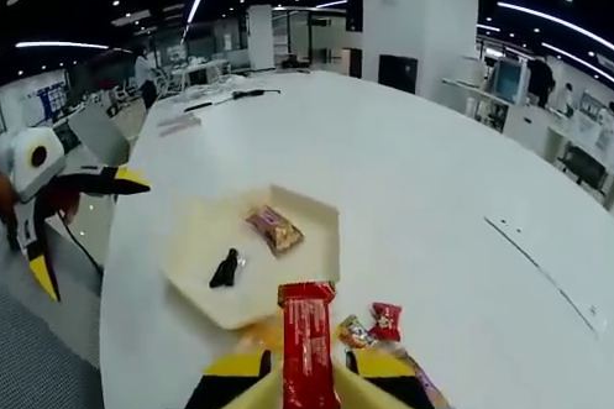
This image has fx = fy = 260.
Edge to edge, the purple-and-orange wrapped snack at column 273, row 229 spans 4 cm.
The z-distance from the camera to the cream hexagonal tray at column 195, row 272 is 29 cm.
